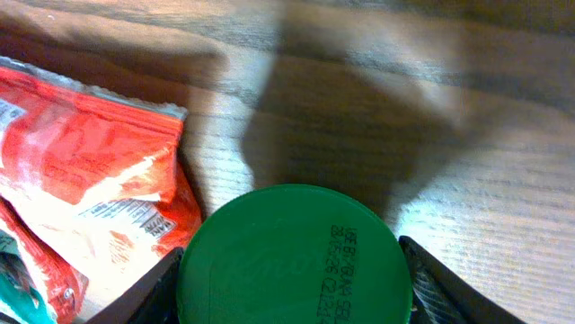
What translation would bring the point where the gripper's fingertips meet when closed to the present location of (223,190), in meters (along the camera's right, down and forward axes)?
(-0.027, -0.022, 0.034)

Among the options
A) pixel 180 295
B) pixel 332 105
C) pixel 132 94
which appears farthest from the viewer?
pixel 132 94

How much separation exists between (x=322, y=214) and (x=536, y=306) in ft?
0.344

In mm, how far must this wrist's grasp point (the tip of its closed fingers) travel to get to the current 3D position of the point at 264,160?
39

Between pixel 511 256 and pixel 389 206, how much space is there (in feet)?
0.153

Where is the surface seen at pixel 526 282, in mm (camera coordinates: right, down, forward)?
(91, 46, 109)

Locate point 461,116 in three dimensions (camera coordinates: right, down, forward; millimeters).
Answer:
(48, -12, 79)

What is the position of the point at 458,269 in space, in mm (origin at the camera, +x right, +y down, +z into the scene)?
(70, 43, 116)

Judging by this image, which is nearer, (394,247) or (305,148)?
(394,247)

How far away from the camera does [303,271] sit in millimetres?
74

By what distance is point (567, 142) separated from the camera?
2.97 inches

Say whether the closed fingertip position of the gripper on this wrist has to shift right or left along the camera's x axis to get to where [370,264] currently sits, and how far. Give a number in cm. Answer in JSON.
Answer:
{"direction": "right", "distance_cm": 2.2}

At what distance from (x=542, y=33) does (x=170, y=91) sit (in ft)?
0.346

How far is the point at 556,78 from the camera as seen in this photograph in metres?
0.068

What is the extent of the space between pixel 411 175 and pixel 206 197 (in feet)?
0.290

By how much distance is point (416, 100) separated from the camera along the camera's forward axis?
8.0cm

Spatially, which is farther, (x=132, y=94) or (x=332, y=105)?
(x=132, y=94)

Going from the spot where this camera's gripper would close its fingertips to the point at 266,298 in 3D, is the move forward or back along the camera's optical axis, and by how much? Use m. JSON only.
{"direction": "back", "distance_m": 0.023}

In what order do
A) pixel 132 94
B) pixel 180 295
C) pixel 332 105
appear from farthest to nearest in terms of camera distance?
pixel 132 94 > pixel 332 105 > pixel 180 295

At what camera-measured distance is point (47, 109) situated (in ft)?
0.307

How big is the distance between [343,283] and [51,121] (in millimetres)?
101

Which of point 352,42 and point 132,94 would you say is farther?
point 132,94

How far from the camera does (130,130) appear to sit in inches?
3.38

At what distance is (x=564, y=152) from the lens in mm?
77

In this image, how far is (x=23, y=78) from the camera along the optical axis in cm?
9.9

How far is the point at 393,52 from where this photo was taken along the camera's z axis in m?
0.074

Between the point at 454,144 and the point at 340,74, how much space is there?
0.129 ft
